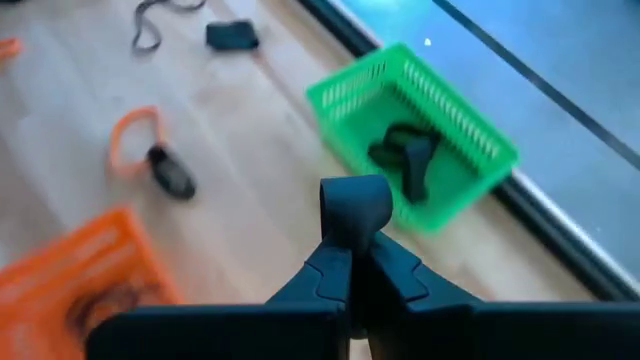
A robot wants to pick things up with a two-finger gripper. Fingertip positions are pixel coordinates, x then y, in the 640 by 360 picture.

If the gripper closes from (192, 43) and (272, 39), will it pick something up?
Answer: Yes

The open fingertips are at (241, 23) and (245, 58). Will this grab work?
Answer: Yes

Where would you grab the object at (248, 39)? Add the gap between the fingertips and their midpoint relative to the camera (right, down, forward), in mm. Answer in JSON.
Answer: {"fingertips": [[231, 63], [234, 19]], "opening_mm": 66, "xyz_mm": [-102, -154, 356]}

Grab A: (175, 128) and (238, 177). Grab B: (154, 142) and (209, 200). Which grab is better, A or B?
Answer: B

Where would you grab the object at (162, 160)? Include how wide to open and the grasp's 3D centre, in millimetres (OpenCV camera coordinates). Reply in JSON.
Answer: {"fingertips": [[149, 194], [193, 160]], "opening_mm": 47, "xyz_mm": [-135, -3, 283]}

